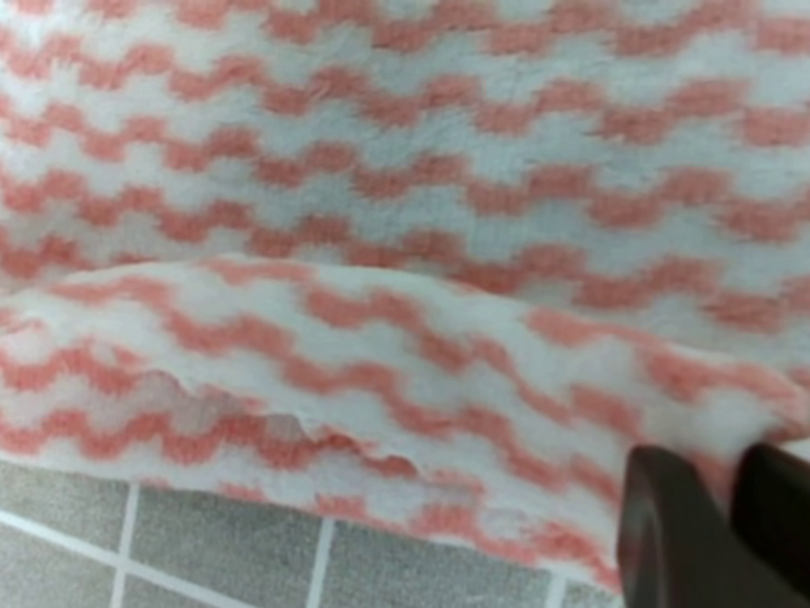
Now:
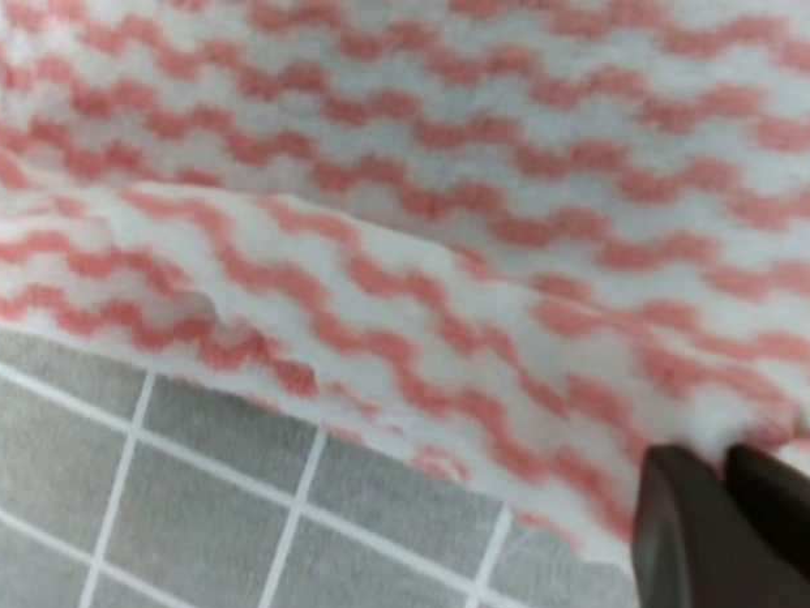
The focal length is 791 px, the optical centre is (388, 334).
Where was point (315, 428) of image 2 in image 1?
[315, 539]
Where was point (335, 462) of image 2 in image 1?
[342, 579]
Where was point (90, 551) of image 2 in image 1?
out of view
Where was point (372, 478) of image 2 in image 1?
[386, 594]
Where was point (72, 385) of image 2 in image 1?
[54, 518]
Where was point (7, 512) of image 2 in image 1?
out of view
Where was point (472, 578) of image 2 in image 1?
out of view
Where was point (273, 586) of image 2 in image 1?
out of view
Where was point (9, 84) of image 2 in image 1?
out of view
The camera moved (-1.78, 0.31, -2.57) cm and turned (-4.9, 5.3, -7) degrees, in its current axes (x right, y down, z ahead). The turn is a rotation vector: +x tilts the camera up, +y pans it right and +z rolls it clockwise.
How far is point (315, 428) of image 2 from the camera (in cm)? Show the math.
In image 1: (315, 539)
Lens distortion: small
Corrected for the turn = (315, 539) rotated by (4.9, -5.3, 7) degrees = (222, 456)
Shift in x = 222 − 315 = -93 px
Pixels from centre = 222 − 388 = -166 px
Depth = (focal length × move right − pixels from centre × move ahead) / shift = (791 × (-1.78) − (-166) × (-2.57)) / (-93) = (-1407.98 − 426.62) / (-93) = -1834.6 / (-93) = 19.7 cm
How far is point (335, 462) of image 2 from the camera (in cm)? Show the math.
In image 1: (342, 579)
Lens distortion: small
Corrected for the turn = (342, 579) rotated by (4.9, -5.3, 7) degrees = (245, 497)
Shift in x = 245 − 335 = -90 px
Pixels from centre = 245 − 388 = -143 px
Depth = (focal length × move right − pixels from centre × move ahead) / shift = (791 × (-1.78) − (-143) × (-2.57)) / (-90) = (-1407.98 − 367.51) / (-90) = -1775.49 / (-90) = 19.7 cm
